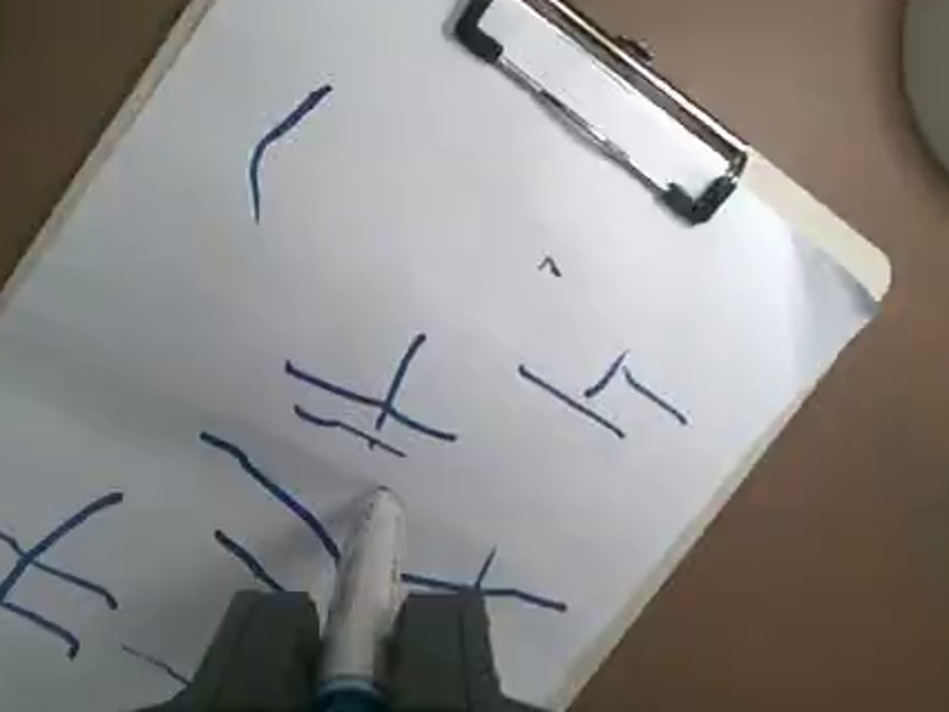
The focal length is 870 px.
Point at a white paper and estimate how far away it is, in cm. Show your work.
Position in the image: (211, 293)
Edges: (36, 240), (625, 632)
Apparent size = sqrt((625 - 36)^2 + (632 - 240)^2) = 708 px
Actual size ≈ 22.2 cm
Distance = focal length * actual size / apparent size = 870 * 22.2 / 708 = 27.3 cm
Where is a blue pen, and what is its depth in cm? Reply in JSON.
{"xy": [367, 608], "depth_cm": 15.1}
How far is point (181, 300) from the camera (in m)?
0.257
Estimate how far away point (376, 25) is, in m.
0.247
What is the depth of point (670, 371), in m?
0.271
